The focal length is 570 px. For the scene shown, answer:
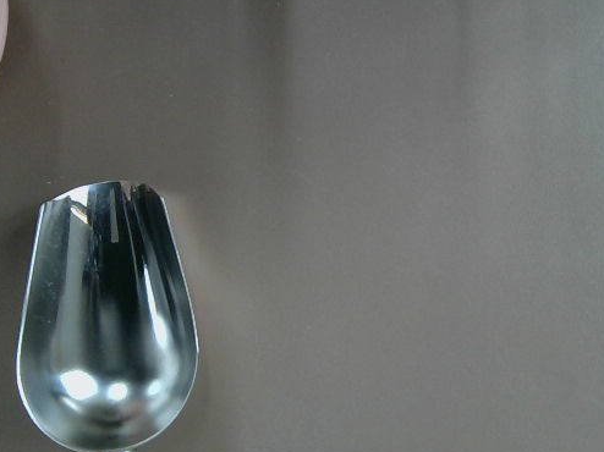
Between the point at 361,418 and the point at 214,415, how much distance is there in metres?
0.089

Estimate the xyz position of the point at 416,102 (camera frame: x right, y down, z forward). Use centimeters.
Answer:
(6.8, -7.4, 33.6)

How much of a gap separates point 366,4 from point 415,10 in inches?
1.15

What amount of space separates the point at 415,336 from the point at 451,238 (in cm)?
6.3

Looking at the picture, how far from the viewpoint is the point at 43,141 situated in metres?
0.335

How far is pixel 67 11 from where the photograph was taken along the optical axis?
33.1cm

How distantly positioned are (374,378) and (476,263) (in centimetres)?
9.3

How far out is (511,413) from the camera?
0.346 meters

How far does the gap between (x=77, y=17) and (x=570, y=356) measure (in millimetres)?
358

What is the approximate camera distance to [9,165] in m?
0.336

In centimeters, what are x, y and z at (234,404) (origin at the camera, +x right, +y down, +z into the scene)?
(-4.1, 10.9, 34.4)

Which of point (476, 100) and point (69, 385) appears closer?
point (69, 385)

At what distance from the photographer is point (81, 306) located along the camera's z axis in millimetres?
313

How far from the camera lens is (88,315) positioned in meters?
0.312

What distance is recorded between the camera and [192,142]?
336 mm

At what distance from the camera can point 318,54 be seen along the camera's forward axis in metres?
0.334

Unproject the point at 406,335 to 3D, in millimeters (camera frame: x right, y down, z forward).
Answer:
(63, 66, 343)

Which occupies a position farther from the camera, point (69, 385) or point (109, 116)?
point (109, 116)

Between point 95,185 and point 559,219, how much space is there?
0.902 ft

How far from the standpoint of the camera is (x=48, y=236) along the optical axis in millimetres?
314
